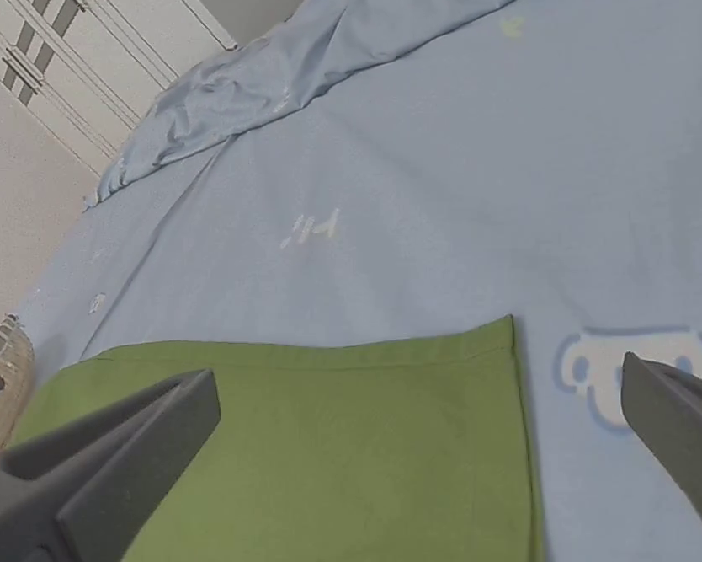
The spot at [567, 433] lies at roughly 5.3 in from the camera.
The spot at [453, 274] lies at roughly 8.0 in from the camera.
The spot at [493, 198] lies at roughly 8.3 in from the camera.
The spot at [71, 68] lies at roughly 59.0 in from the camera.
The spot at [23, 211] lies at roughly 93.2 in from the camera.
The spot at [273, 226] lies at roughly 13.8 in from the camera.
